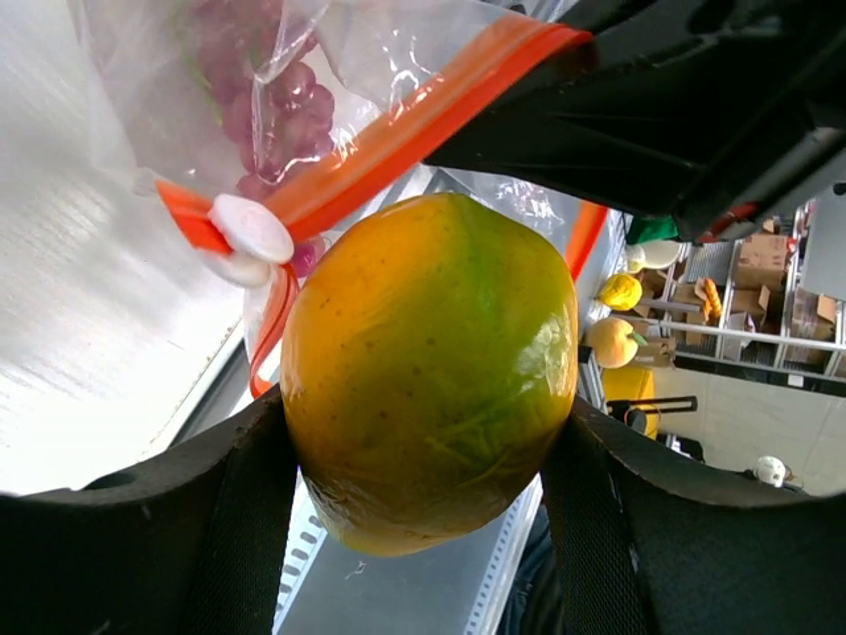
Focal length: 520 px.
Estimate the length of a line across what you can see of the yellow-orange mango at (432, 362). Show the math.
True size ≈ 6.2 cm
Edges: (382, 210), (486, 522)
Apparent size = sqrt((486 - 382)^2 + (522 - 210)^2) = 329 px
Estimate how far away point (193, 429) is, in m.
0.261
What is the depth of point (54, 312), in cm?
20.0
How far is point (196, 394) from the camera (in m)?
0.259
